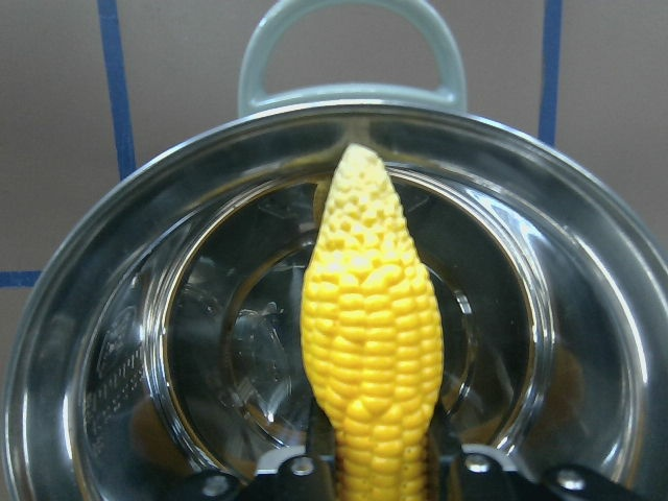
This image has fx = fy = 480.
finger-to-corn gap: 0.051 m.
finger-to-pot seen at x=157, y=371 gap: 0.115 m.
